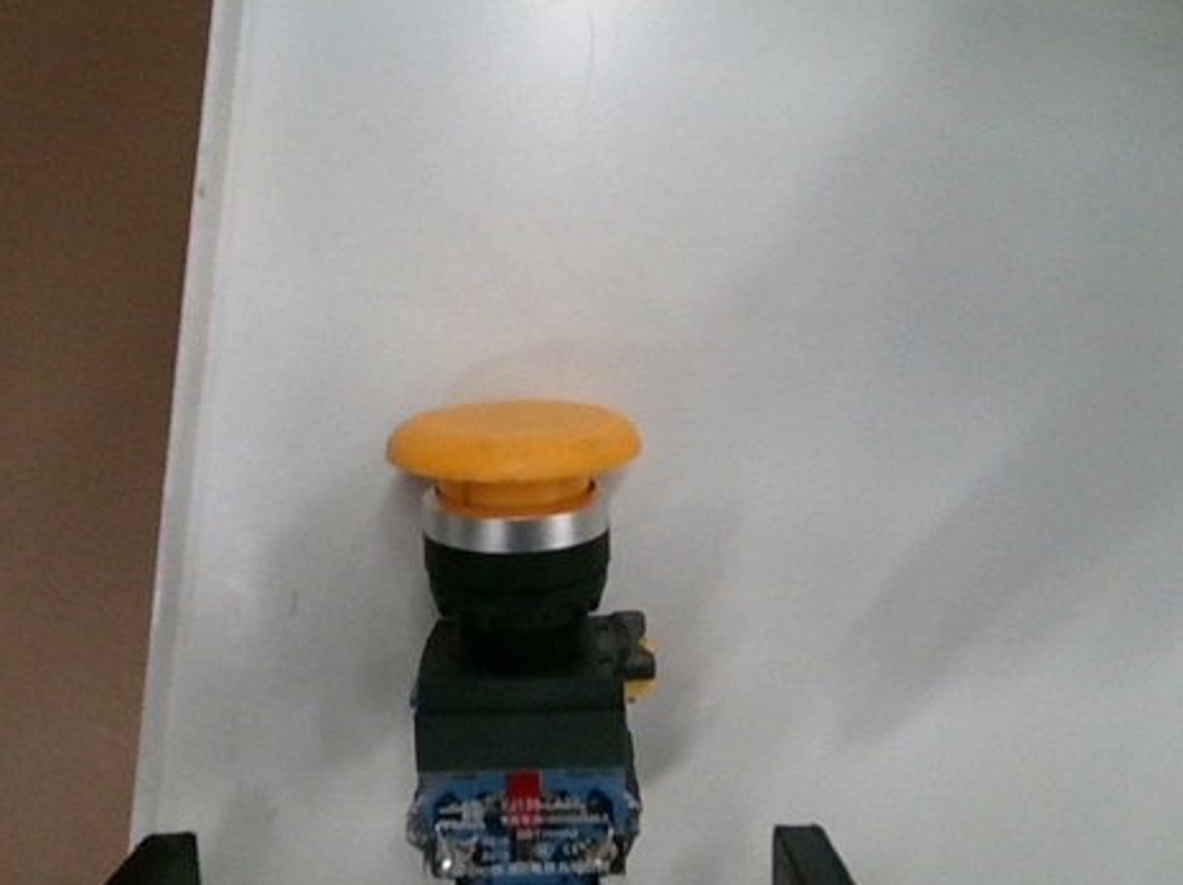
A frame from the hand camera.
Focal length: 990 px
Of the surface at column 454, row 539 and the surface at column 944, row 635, the surface at column 454, row 539 is higher.
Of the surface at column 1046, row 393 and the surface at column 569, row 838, the surface at column 1046, row 393 is lower.
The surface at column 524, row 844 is 3.0 cm above the table.
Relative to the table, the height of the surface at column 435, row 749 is 3.1 cm.
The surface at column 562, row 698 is 3.1 cm above the table.
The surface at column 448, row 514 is 2.7 cm above the table.
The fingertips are 2.2 cm off the table.
